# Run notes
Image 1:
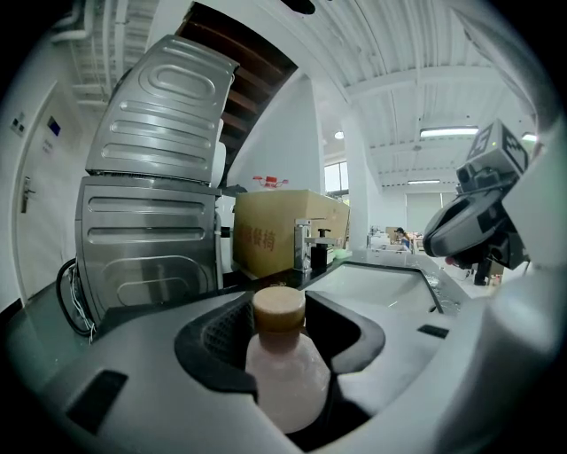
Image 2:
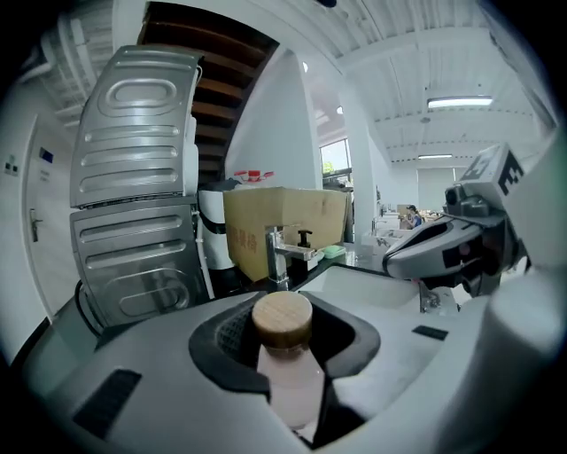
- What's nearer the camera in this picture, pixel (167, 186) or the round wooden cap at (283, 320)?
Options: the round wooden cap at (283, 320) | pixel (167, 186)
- the round wooden cap at (283, 320)
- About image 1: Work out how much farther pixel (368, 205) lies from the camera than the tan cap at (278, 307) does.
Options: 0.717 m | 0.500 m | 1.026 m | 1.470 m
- 1.470 m
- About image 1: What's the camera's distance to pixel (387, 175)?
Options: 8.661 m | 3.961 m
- 3.961 m
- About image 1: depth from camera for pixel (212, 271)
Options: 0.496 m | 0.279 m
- 0.496 m
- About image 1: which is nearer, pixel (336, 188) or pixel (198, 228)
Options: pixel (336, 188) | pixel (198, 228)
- pixel (198, 228)
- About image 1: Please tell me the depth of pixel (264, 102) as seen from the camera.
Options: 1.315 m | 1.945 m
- 1.315 m
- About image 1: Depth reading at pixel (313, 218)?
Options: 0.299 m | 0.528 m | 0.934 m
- 0.528 m
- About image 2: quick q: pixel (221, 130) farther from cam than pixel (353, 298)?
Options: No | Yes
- Yes
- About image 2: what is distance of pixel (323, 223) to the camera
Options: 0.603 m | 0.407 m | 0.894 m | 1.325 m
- 0.603 m
